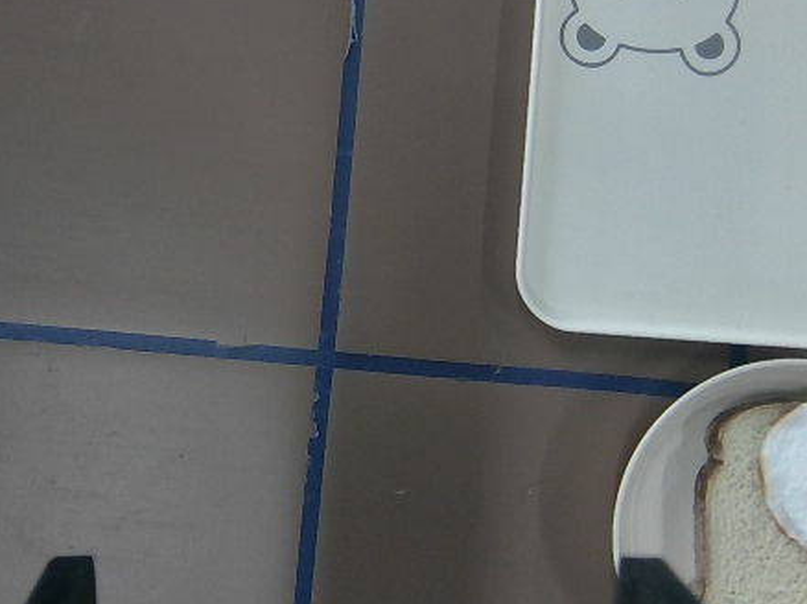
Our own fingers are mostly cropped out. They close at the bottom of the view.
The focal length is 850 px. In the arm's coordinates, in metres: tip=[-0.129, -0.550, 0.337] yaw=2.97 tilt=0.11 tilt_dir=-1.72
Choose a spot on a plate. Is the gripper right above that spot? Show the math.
Plate: pixel (647, 490)
Where the gripper would land: (306, 370)
Error right in the picture ≈ 0.196 m
Error up in the picture ≈ -0.070 m
Picture right, in the arm's axes = (cos(yaw), sin(yaw)) = (cos(2.97), sin(2.97)) = (-0.985, 0.171)
Picture up, in the arm's axes = (-sin(yaw), cos(yaw)) = (-0.171, -0.985)
Move = error right * picture right + error up * picture up = 0.196 * (-0.985, 0.171) + (-0.070) * (-0.171, -0.985) = (-0.181, 0.102) m
Target = tip + move = (-0.129, -0.550) + (-0.181, 0.102) = (-0.310, -0.448) m
Length of the move = sqrt((-0.181)^2 + 0.102^2) = 0.208 m
Lined up (within 0.02 m)? 0.208 >= 0.02, so no
